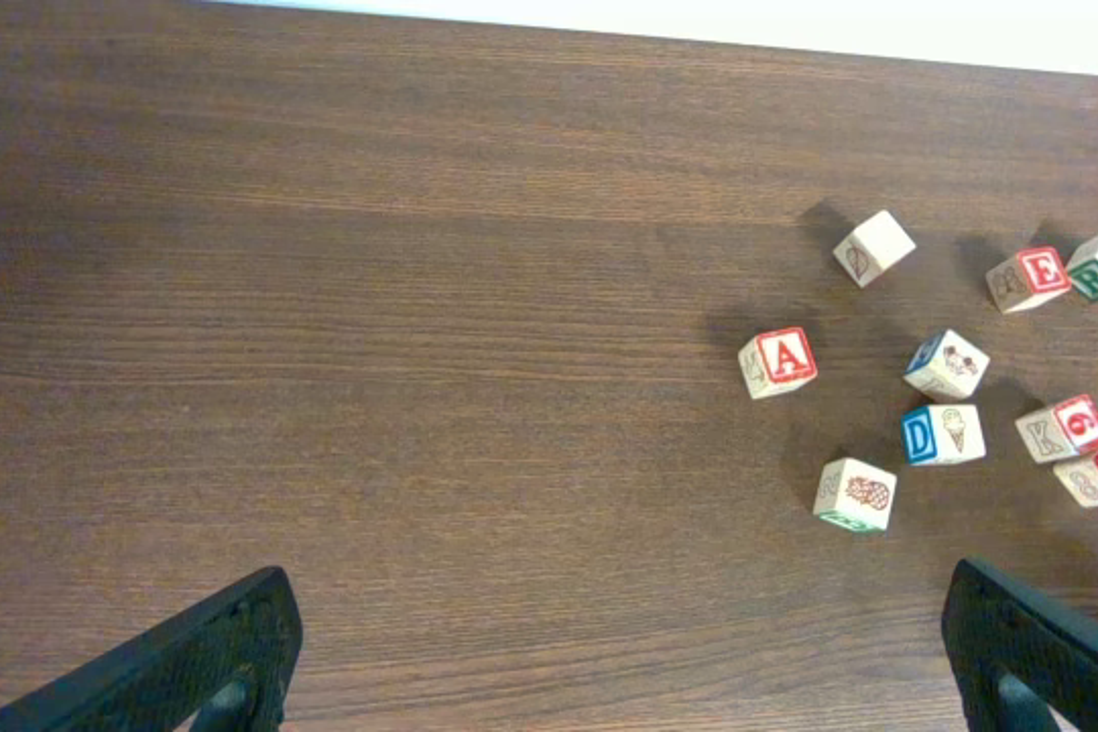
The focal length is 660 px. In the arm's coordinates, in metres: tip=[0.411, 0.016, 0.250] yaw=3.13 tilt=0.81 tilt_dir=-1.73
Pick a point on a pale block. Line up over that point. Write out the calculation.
Pale block: pixel (857, 486)
Spot straight below the gripper: (547, 600)
Offset right in the picture ≈ 0.161 m
Offset up in the picture ≈ 0.058 m
Picture right, in the arm's axes = (cos(yaw), sin(yaw)) = (cos(3.13), sin(3.13)) = (-1.000, 0.012)
Picture up, in the arm's axes = (-sin(yaw), cos(yaw)) = (-0.012, -1.000)
Move = offset right × picture right + offset up × picture up = 0.161 × (-1.000, 0.012) + 0.058 × (-0.012, -1.000) = (-0.162, -0.056) m
New position = tip + move = (0.411, 0.016) + (-0.162, -0.056) = (0.249, -0.040) m
Distance to move = √((-0.162)² + (-0.056)²) = 0.171 m
Lined up before moving (within 0.02 m)? 0.171 ≥ 0.02, so no
